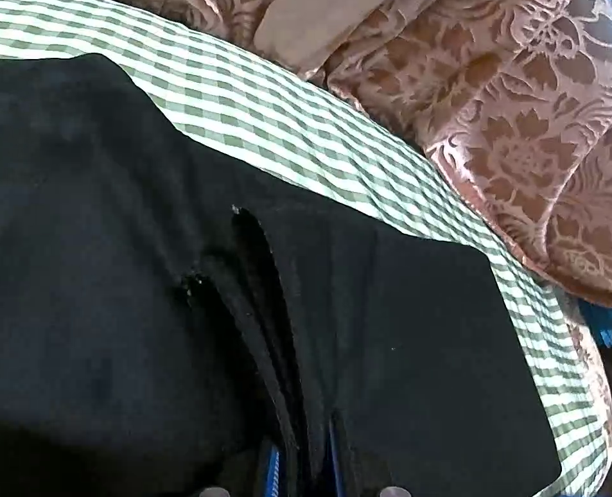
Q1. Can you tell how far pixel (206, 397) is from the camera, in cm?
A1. 11.9 centimeters

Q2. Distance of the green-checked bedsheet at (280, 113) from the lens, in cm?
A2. 34.9 centimeters

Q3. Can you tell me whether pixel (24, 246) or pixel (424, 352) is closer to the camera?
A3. pixel (24, 246)

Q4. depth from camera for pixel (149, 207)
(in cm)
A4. 14.8 centimeters

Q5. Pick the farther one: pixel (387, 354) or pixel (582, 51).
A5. pixel (582, 51)

